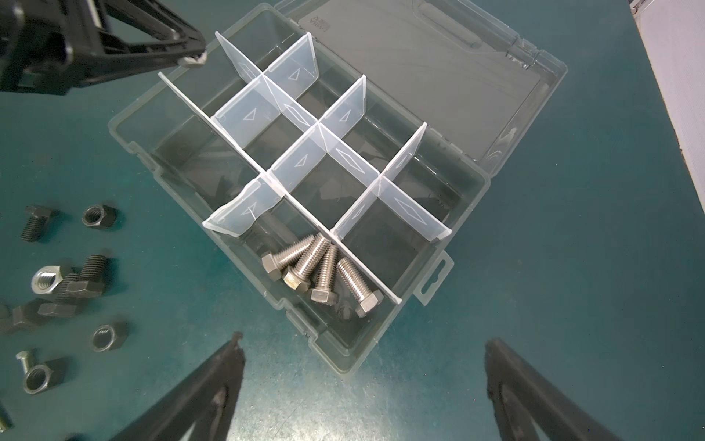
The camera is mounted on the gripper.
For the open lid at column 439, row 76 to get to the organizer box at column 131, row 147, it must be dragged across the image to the left.
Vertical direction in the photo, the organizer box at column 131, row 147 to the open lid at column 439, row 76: up.
